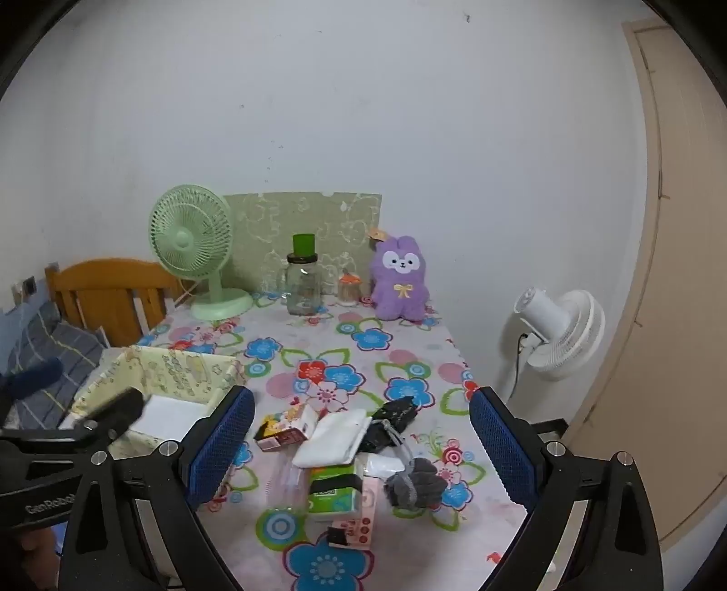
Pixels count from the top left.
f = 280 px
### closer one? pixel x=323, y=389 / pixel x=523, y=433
pixel x=523, y=433

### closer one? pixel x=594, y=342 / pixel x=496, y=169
pixel x=594, y=342

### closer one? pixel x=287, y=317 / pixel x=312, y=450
pixel x=312, y=450

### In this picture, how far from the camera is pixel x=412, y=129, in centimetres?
about 60.1 centimetres

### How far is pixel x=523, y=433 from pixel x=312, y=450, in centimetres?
about 24.5 centimetres

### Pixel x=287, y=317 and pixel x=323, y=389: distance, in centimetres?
about 27.2 centimetres

